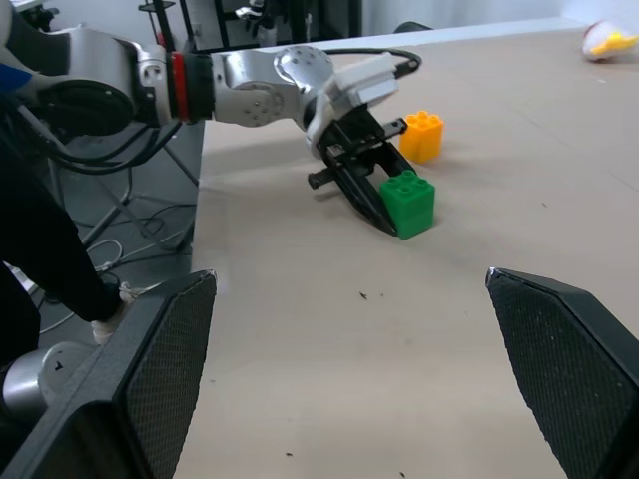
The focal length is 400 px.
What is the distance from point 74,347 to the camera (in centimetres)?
41.1

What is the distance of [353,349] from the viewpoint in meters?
0.231

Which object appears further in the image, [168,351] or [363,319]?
[363,319]

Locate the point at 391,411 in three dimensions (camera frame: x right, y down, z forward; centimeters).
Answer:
(3.9, 8.8, 20.1)

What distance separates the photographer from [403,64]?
0.995 ft

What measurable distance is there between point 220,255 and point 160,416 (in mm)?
245

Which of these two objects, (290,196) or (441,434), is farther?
(290,196)

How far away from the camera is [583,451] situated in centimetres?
6.7

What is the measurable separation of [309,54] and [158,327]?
0.346 metres

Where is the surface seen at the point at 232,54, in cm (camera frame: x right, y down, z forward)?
(-7.3, -16.2, 34.6)

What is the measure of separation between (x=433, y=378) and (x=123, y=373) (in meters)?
0.190

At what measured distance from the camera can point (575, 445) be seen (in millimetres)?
69

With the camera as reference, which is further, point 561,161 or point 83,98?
point 561,161

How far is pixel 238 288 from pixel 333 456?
0.425 ft

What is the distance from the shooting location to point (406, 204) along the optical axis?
0.946 ft

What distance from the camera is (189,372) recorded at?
0.080 meters

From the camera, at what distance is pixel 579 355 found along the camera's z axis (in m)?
0.068
